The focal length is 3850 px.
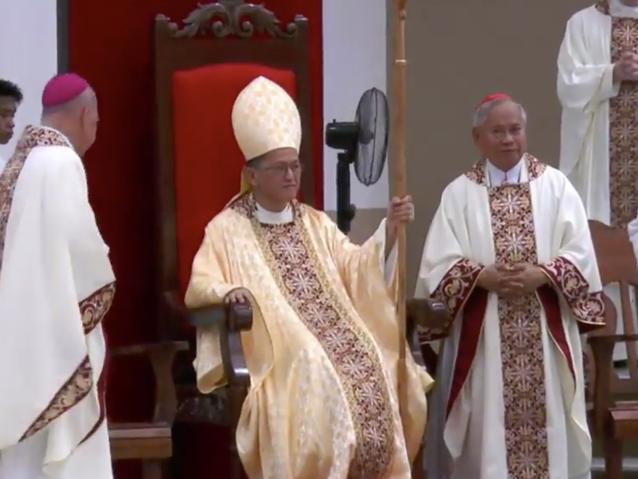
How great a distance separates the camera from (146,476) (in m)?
13.6

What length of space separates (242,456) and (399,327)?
3.08 ft

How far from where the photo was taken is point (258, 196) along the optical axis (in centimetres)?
1481

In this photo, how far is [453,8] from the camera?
2091 cm

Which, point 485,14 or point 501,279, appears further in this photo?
point 485,14

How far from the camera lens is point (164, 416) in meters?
14.2

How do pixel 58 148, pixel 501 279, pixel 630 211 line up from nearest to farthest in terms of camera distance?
pixel 58 148 < pixel 501 279 < pixel 630 211

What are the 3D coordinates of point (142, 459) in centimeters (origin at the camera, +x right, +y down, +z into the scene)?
(-63, 79, 1382)

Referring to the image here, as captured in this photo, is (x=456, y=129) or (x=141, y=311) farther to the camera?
(x=456, y=129)

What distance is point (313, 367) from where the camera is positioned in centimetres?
1373

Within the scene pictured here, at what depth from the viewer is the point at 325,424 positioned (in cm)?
1356

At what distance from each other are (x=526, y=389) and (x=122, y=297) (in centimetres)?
209

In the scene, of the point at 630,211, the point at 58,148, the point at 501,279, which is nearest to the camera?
the point at 58,148

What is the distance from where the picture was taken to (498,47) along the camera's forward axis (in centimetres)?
2083

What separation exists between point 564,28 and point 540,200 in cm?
592

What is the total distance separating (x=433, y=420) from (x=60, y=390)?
3.39 m

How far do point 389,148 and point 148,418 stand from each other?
428 centimetres

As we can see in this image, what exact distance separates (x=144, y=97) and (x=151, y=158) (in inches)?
10.3

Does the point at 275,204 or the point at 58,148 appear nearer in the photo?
the point at 58,148

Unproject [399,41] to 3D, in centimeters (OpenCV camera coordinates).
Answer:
(30, -73, 1420)

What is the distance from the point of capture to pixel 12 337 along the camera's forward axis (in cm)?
1203

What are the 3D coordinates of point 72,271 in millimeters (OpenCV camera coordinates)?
(-775, 100, 12096)

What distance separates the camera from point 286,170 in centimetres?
1456
